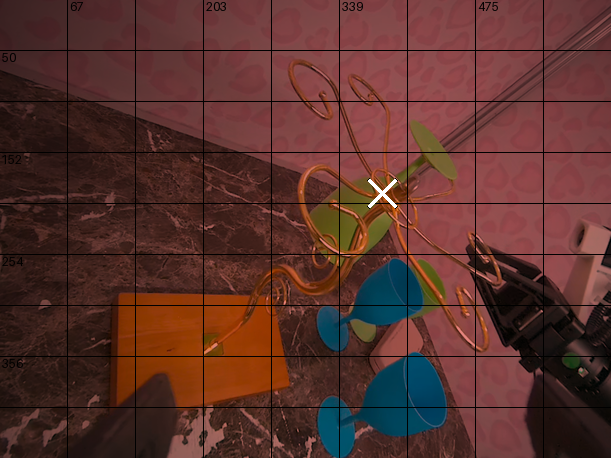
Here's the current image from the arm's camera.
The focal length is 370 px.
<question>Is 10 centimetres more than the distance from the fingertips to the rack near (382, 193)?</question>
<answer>no</answer>
